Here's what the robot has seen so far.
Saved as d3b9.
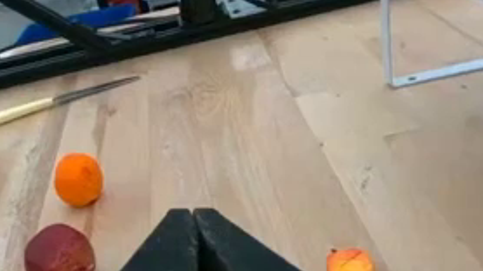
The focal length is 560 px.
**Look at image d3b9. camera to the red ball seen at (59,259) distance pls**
I'd estimate 33.8 centimetres.

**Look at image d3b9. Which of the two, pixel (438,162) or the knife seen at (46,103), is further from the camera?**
That would be the knife seen at (46,103).

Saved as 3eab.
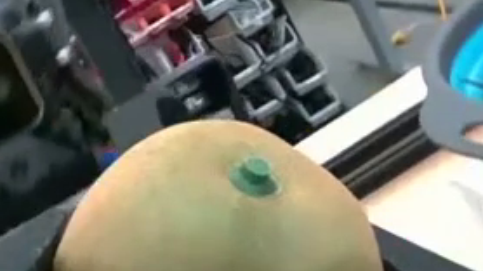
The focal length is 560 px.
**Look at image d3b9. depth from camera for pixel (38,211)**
44.7 centimetres, roughly.

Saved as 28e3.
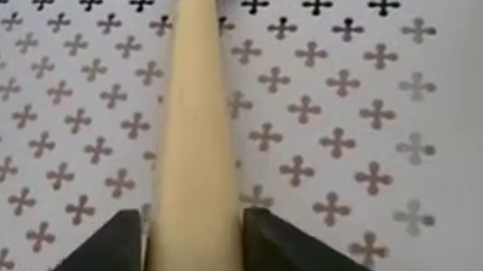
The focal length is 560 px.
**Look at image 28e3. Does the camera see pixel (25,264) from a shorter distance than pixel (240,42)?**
yes

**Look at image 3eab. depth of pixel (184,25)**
The camera is 217.5 centimetres from pixel (184,25).

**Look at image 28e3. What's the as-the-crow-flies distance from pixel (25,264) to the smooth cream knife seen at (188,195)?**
Close to 4.2 centimetres.

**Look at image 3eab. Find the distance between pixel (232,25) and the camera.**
218.3 centimetres from the camera.

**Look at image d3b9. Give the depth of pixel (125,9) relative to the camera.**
256.2 centimetres.

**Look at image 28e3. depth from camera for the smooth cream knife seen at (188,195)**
About 11.6 centimetres from the camera.

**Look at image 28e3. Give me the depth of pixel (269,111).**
13.5 centimetres from the camera.

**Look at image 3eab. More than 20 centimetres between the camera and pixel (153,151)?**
no

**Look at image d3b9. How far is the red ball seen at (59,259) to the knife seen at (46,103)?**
Roughly 33.5 centimetres in a straight line.

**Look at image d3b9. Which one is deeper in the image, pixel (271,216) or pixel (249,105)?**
pixel (249,105)

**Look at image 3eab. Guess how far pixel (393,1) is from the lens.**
It's roughly 348.0 centimetres from the lens.

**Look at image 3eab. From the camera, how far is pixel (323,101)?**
That's 237.0 centimetres.

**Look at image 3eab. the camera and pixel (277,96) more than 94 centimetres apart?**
yes

